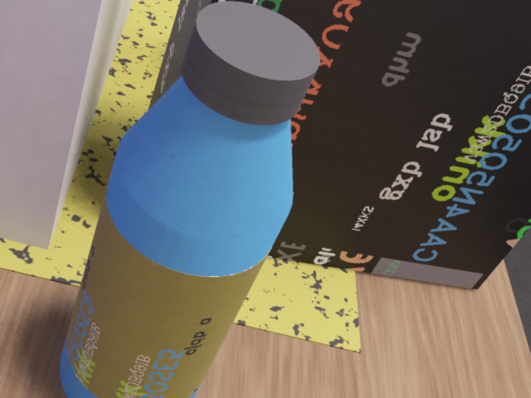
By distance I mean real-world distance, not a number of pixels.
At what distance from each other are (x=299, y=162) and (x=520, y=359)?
13.9 cm

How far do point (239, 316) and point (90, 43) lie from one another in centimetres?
12.4

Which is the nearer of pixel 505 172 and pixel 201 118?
pixel 201 118

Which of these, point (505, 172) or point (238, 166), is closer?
point (238, 166)

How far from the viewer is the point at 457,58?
258 mm

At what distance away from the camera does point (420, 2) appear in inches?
9.49

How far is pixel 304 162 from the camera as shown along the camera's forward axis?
0.286 meters

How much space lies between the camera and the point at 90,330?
223mm

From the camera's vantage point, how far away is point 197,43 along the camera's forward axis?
168 millimetres

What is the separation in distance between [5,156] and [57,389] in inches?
3.16

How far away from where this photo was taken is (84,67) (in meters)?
0.232

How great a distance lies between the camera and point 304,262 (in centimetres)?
32.8

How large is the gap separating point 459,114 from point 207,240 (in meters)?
0.131

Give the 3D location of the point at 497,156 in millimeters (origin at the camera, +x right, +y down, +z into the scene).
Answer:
(90, -17, 293)

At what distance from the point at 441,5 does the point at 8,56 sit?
0.136 meters

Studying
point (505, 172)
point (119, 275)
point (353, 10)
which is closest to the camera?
point (119, 275)

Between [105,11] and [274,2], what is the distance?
5.4 cm

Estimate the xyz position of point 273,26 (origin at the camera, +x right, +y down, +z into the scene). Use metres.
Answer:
(0.002, -0.041, 0.179)

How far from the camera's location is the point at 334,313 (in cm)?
31.5

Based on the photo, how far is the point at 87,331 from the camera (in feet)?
0.739

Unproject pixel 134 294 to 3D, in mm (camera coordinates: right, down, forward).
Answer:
(-35, 26, 202)

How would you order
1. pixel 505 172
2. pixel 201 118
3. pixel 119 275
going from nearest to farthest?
pixel 201 118 → pixel 119 275 → pixel 505 172

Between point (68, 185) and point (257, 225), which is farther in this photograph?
point (68, 185)
